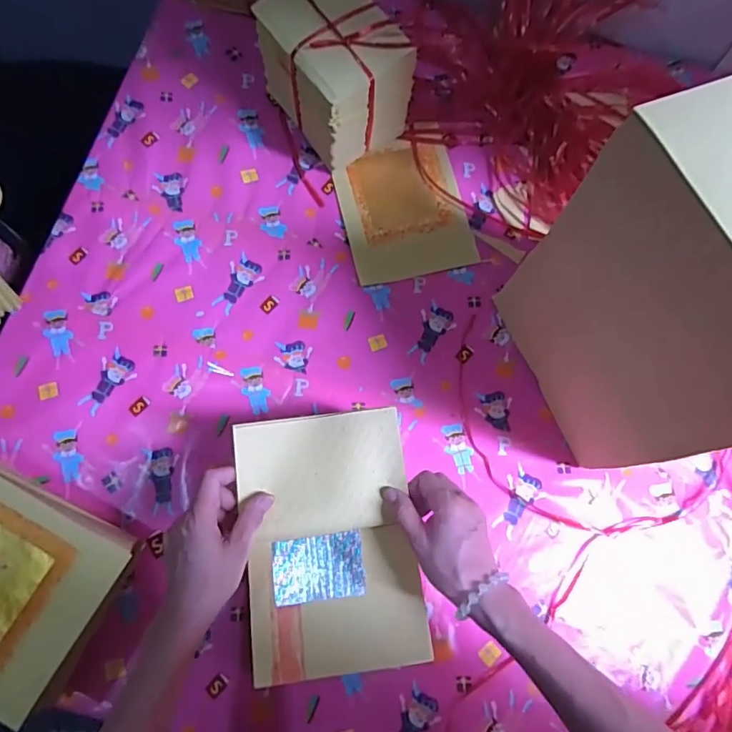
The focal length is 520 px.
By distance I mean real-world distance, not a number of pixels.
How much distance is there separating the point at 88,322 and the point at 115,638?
0.35 meters

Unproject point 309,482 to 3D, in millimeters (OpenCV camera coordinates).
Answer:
(-54, 110, 489)

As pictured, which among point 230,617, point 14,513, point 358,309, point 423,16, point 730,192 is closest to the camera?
point 730,192

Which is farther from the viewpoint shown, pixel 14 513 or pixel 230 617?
pixel 230 617

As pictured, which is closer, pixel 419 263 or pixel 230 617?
pixel 230 617

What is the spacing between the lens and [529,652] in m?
0.38

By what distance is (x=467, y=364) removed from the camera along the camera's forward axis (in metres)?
0.63

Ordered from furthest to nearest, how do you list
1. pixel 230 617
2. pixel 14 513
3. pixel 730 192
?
pixel 230 617, pixel 14 513, pixel 730 192

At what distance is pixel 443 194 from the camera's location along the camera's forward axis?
2.241 feet

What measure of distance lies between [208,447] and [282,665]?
0.804 feet

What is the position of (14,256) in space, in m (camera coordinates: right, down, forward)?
(-0.490, -0.153, 0.719)

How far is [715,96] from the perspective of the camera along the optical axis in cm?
34.8

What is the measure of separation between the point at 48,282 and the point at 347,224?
1.226ft

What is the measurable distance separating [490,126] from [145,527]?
26.13 inches

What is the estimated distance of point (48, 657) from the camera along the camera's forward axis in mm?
451

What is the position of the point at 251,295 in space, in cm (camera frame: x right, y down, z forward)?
(-14.2, -8.7, 64.0)

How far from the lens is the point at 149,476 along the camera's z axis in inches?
22.81

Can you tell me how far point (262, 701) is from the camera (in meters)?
0.53

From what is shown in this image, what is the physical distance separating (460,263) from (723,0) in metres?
0.48

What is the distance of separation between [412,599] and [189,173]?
57.9 cm

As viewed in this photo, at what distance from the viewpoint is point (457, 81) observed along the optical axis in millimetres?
716

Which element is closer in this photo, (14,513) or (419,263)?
(14,513)

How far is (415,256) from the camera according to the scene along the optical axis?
0.66 metres
